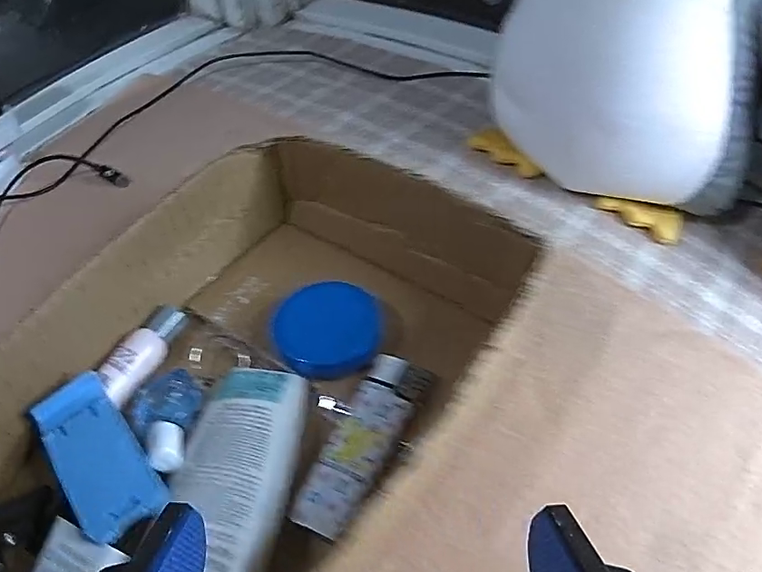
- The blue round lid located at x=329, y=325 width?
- 5.3 cm
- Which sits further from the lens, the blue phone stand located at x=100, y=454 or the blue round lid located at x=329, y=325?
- The blue round lid
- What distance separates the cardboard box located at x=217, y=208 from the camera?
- 27.2 cm
